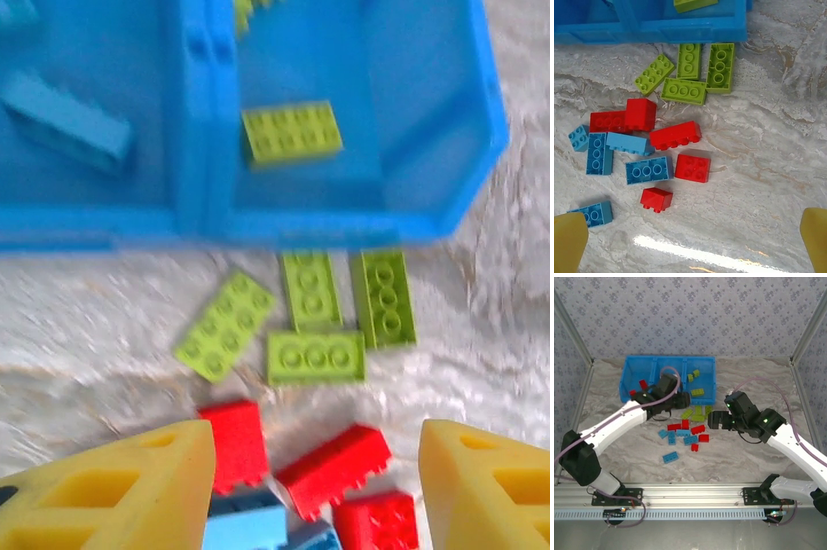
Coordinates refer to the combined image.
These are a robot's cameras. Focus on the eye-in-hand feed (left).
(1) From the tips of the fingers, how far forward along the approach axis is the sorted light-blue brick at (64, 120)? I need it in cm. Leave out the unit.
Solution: 17.7
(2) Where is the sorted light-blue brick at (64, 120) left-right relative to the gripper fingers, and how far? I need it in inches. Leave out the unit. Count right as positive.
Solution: -5.2
